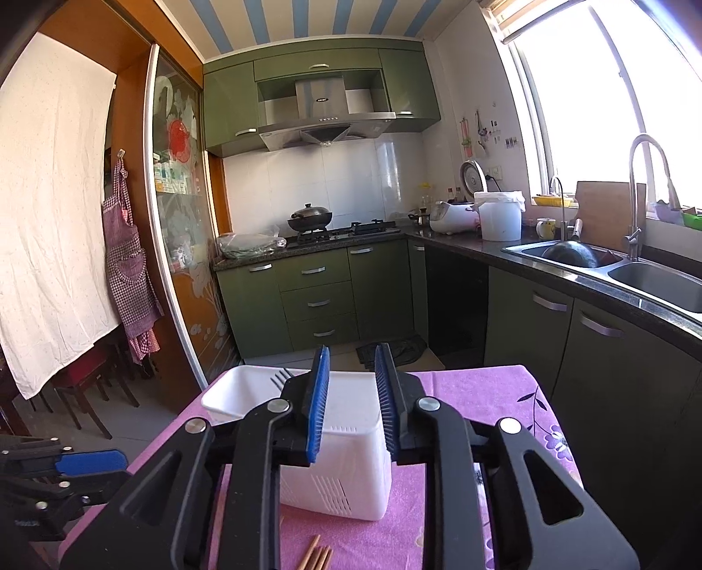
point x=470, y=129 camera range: 5 feet
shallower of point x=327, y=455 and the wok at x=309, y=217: point x=327, y=455
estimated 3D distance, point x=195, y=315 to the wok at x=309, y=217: 3 feet
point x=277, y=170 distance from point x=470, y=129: 5 feet
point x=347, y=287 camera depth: 6 feet
